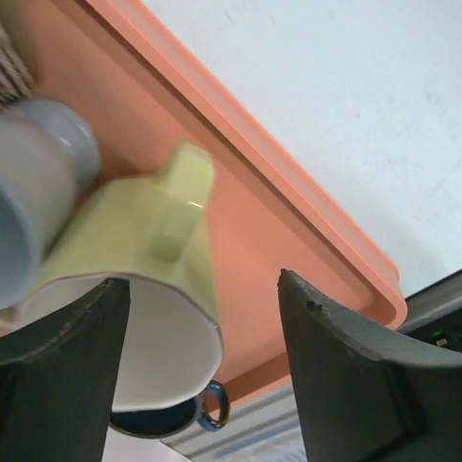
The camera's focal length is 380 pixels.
[request] Which side edge of the image, right or left, would the dark mug @ [158, 423] reach if pushed sideways along the longest route out? Answer in JSON.
[reply] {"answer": "right"}
[request] For someone facing the lens head-on, which arm, left or right, would have to reach across their body to touch the orange tray @ [111, 62]? Answer in JSON.
[reply] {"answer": "left"}
